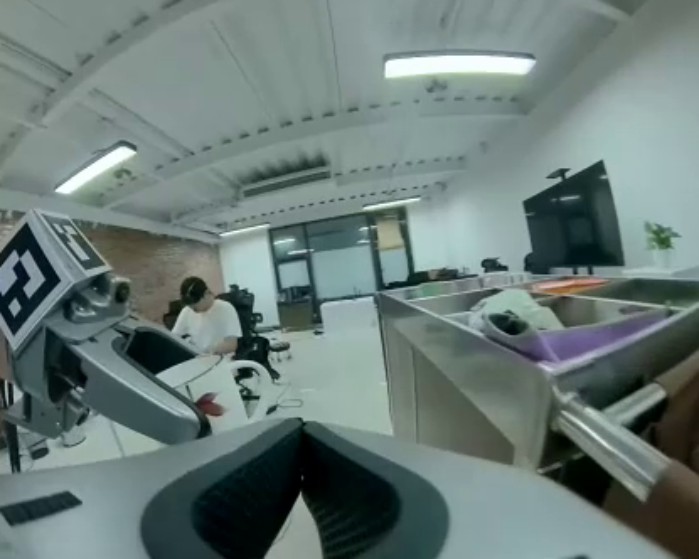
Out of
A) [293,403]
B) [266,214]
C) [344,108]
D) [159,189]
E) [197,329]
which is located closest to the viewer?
[197,329]

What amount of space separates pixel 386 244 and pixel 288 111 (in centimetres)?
315.2

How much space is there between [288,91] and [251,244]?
322.3 centimetres

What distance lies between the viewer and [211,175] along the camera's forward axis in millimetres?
3038

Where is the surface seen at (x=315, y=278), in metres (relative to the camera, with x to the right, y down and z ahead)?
(-0.665, -0.020, 5.016)

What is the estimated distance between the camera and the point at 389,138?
328.3cm

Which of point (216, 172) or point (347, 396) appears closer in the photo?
point (347, 396)

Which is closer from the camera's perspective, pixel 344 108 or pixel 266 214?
pixel 344 108

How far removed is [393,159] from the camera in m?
3.981

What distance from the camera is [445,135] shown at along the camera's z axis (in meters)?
3.326

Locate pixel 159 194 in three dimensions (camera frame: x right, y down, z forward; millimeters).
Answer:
(-2760, -1331, 3049)

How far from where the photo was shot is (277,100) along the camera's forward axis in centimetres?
213.0

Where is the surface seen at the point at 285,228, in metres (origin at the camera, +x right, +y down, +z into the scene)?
(-1.269, -1.051, 4.973)

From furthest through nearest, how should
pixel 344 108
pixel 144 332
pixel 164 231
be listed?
pixel 164 231, pixel 344 108, pixel 144 332

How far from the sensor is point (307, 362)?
10.988ft

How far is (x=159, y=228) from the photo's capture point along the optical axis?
3.569m

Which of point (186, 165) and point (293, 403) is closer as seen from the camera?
point (293, 403)

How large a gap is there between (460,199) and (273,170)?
10.963 feet

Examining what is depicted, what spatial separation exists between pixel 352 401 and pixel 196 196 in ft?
12.258

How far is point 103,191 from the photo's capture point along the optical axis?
2.444m

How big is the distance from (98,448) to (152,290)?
107.66 inches

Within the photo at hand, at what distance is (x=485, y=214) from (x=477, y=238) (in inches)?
19.34

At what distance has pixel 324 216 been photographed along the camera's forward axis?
16.146 feet
